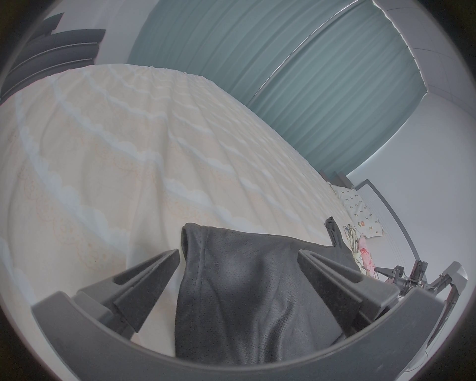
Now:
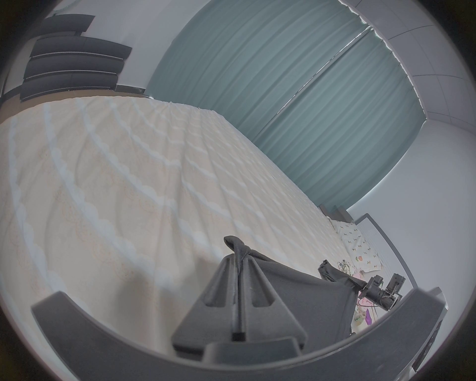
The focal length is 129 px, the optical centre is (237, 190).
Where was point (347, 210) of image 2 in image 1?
[347, 175]
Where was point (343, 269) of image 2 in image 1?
[349, 232]
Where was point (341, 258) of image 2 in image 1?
[346, 222]
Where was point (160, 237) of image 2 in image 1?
[142, 200]
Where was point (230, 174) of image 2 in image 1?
[227, 132]
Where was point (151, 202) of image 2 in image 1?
[130, 158]
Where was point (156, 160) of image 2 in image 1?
[137, 115]
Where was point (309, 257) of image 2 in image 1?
[319, 219]
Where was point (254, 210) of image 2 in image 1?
[260, 168]
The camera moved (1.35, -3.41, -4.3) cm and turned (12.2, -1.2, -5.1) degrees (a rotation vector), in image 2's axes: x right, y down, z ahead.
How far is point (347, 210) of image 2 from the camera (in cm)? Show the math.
Match in image 1: (347, 175)
Lens distortion: too large to triangulate
Estimated depth ~ 159.0 cm
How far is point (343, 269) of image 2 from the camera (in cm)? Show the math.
Match in image 1: (349, 232)
Lens distortion: too large to triangulate
Estimated depth ~ 48.3 cm
